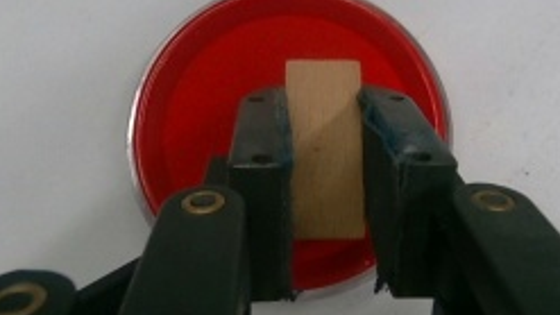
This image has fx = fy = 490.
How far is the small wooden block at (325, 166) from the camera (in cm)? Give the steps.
Physical size ≈ 3.6 cm
Edges: (322, 61), (328, 237)
Size in the image = √((328 - 322)² + (237 - 61)²) = 176 px
Depth = focal length × physical size / size in the image = 490 × 3.6 / 176 = 10.0 cm
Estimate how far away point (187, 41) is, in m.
0.124
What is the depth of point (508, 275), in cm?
6.1
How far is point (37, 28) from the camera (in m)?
0.141
